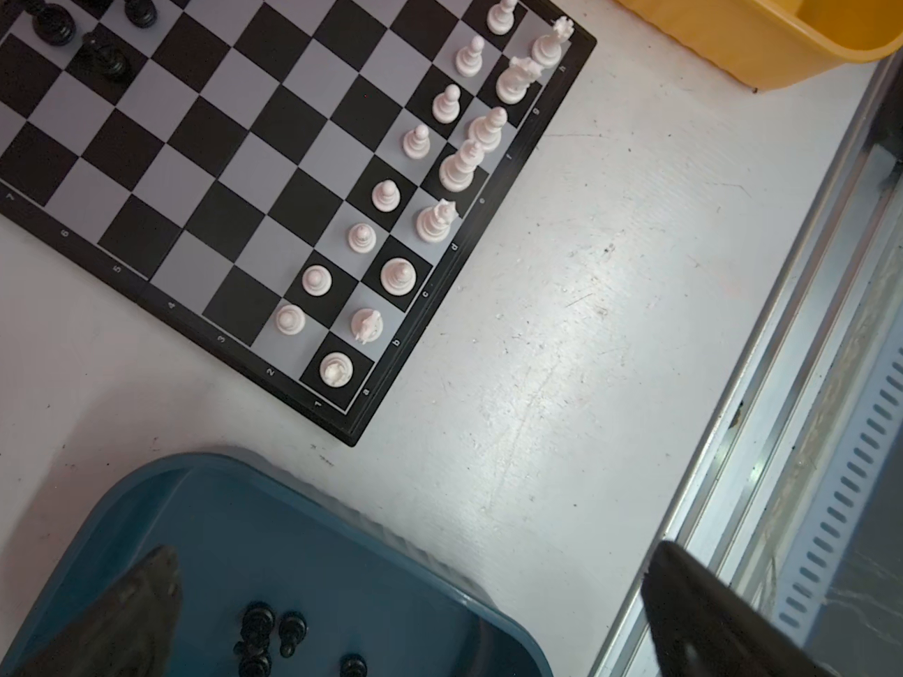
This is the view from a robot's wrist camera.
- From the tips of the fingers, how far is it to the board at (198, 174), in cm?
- I estimate 23.7 cm.
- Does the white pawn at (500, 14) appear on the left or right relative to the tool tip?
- Looks like right.
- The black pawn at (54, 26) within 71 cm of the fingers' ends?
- Yes.
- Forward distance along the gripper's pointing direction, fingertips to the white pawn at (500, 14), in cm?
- About 26.1 cm.
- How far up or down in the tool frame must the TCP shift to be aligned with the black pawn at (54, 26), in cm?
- Go 10.2 cm up.
